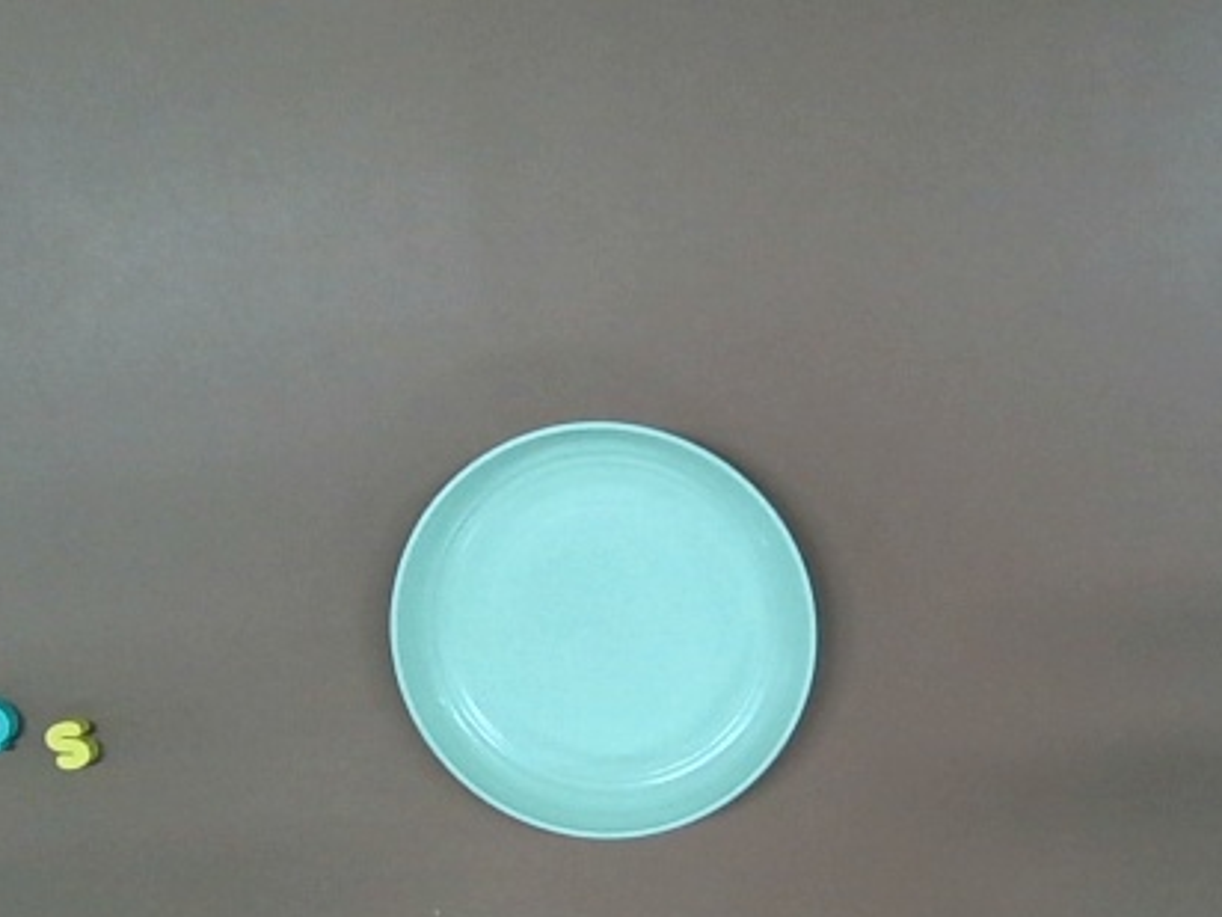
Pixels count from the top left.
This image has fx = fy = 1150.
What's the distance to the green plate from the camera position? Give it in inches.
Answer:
21.8 inches
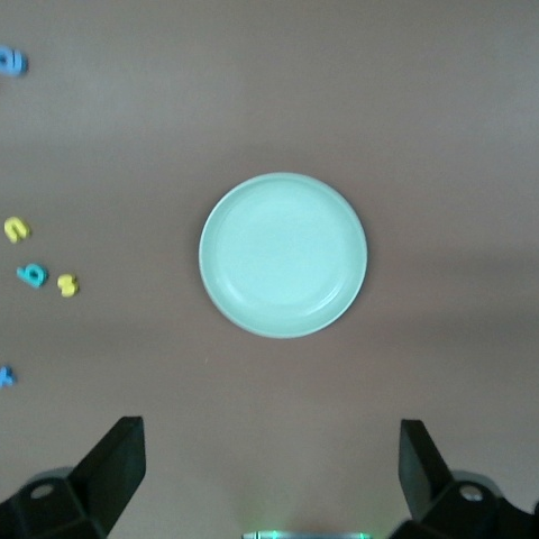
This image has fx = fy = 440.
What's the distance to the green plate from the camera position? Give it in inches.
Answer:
21.1 inches
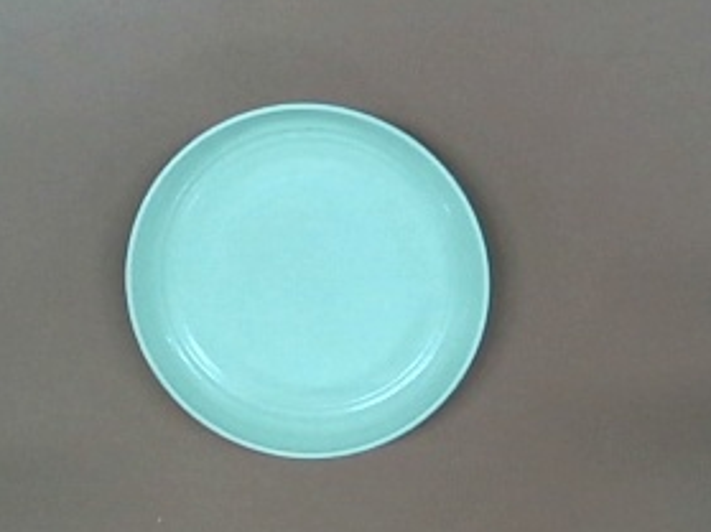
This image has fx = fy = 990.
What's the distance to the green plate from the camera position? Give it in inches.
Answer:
22.0 inches
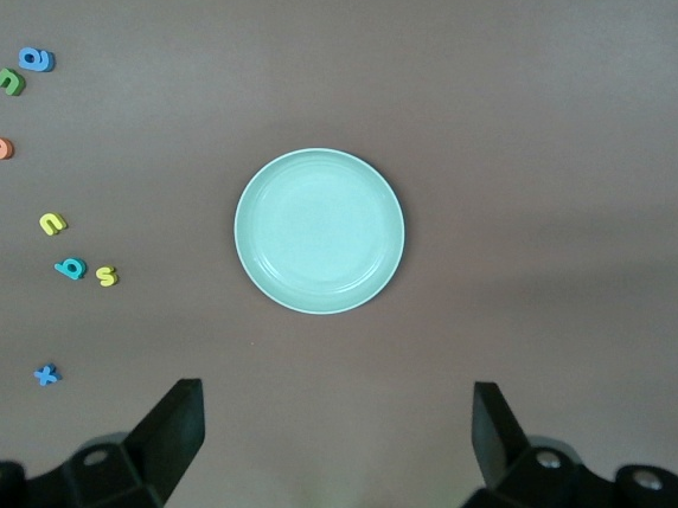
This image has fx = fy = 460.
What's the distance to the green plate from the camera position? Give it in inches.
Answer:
21.8 inches
